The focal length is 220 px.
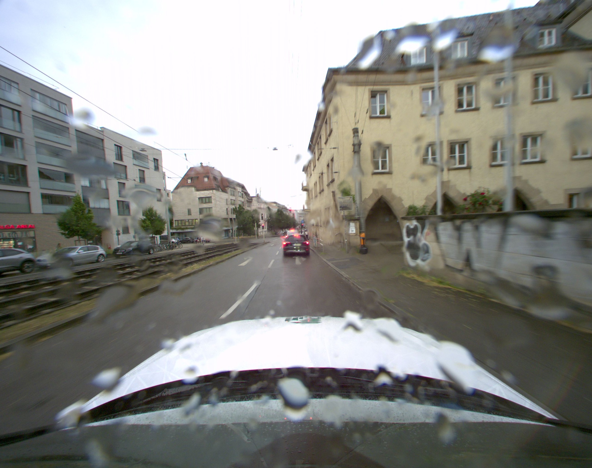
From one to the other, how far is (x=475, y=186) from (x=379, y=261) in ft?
35.5

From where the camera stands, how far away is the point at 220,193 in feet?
223

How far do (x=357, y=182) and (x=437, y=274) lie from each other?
33.0 feet

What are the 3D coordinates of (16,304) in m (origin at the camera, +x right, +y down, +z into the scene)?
(-7.43, 1.84, 5.79)

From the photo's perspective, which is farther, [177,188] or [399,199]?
[177,188]

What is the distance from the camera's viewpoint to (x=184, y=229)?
66007 millimetres

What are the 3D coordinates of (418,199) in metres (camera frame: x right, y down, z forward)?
(8.46, -2.37, 15.88)

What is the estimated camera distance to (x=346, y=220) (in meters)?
14.1

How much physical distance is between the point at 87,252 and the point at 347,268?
19.9 m

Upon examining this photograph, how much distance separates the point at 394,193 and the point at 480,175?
235 inches

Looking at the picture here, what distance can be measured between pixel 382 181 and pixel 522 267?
42.8 ft

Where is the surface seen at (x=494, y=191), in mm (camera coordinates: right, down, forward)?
(13319, -2819, 15205)

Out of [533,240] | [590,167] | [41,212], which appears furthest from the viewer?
[41,212]

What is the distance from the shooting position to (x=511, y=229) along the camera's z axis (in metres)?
3.80

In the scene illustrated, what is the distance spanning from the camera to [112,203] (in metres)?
33.4

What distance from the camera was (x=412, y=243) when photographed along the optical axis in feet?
22.4

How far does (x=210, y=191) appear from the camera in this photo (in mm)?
65256

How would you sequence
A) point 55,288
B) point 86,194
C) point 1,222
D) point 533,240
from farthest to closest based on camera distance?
point 86,194
point 1,222
point 55,288
point 533,240

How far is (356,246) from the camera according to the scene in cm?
1367

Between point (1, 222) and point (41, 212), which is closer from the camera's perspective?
point (1, 222)

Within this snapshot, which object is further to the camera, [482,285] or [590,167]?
[590,167]

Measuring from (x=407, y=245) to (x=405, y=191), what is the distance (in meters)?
10.2

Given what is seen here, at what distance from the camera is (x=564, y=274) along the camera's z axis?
306cm
